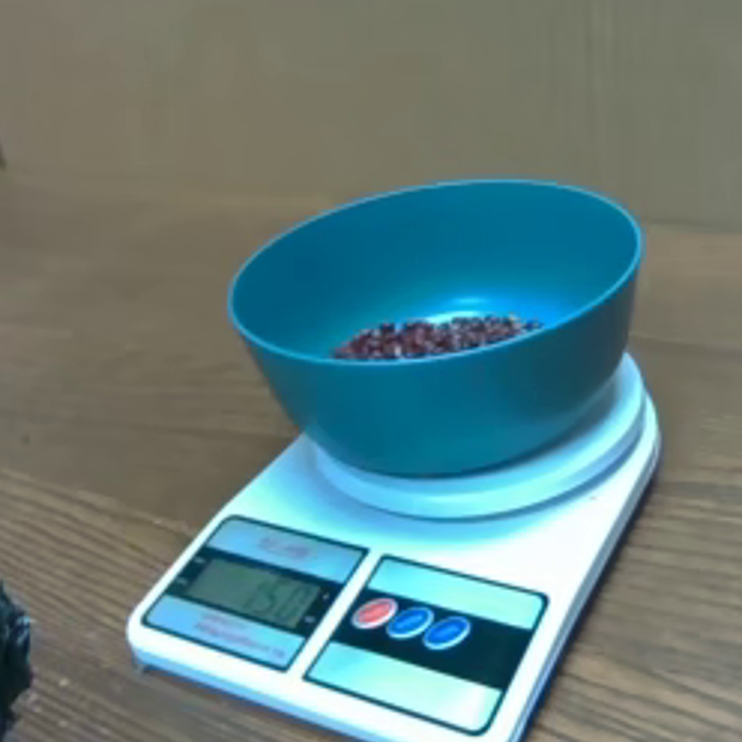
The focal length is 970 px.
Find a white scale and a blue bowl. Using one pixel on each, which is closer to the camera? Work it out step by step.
White scale: at (372, 596), depth ~ 34.3 cm
Blue bowl: at (465, 246), depth ~ 47.1 cm
Depths: 34.3 < 47.1
Closer: white scale
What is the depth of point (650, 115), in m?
0.645
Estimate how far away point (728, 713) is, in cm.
30.3
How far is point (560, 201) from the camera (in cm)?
44.3
